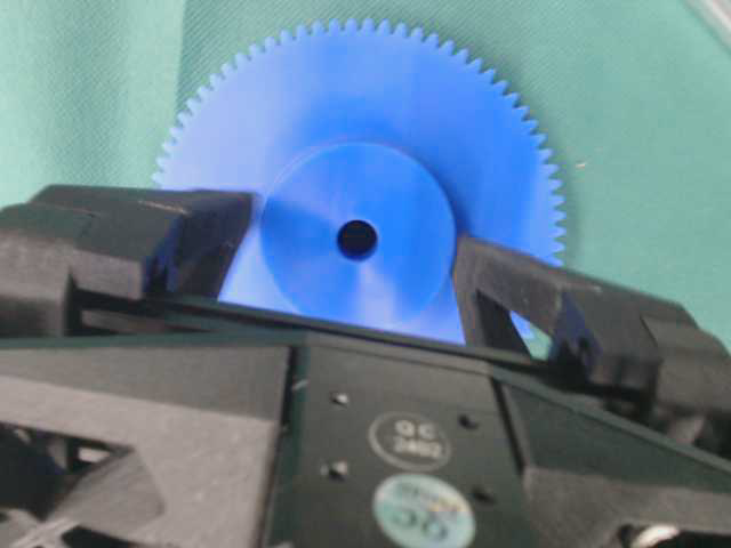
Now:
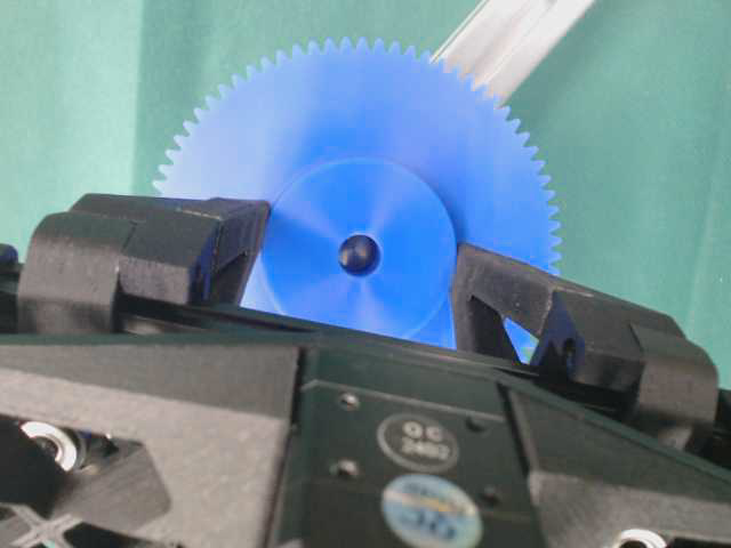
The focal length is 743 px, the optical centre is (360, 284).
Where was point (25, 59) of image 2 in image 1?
out of view
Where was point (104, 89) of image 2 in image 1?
out of view
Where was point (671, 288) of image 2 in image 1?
out of view
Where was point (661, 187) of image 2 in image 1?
out of view
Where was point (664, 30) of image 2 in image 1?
out of view
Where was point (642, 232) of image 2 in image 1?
out of view
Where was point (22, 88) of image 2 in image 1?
out of view
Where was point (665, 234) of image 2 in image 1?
out of view
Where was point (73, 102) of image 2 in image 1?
out of view
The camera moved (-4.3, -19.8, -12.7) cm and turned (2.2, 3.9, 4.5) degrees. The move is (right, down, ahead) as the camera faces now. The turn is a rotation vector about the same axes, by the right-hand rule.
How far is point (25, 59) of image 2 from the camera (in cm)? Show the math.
Match in image 1: out of view, so can't triangulate
Depth: about 26.7 cm
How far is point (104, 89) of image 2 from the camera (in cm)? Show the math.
Match in image 1: out of view, so can't triangulate
Depth: about 26.7 cm
